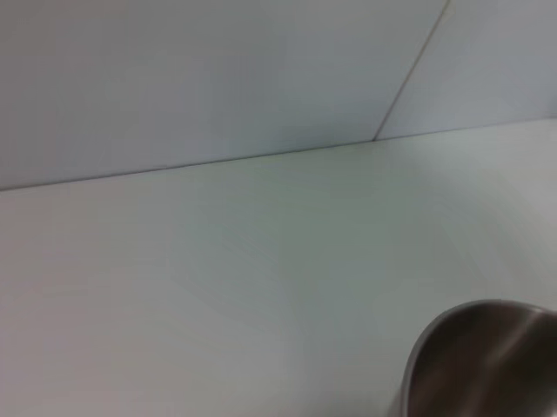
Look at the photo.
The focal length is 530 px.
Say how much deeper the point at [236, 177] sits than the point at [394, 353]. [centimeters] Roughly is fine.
9 cm
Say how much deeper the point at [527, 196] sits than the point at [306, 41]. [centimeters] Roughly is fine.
16 cm
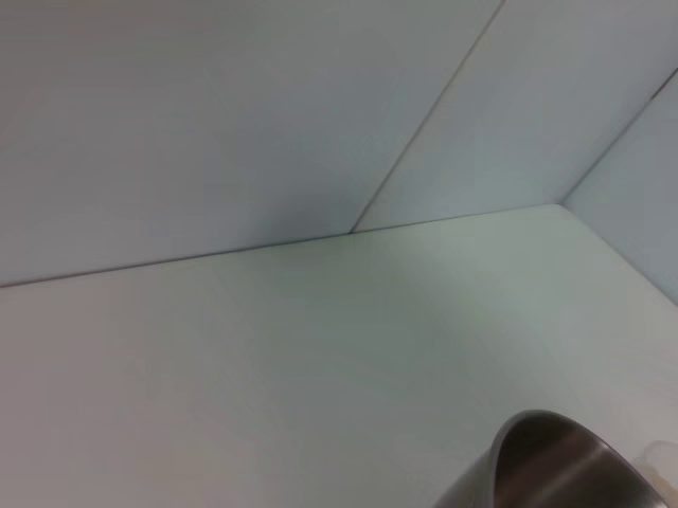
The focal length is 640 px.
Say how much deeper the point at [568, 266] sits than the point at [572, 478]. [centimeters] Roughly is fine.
35 cm
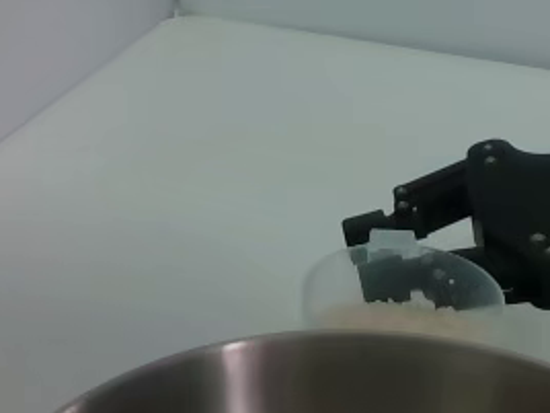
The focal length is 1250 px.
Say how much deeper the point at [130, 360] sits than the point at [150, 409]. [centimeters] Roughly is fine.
14 cm
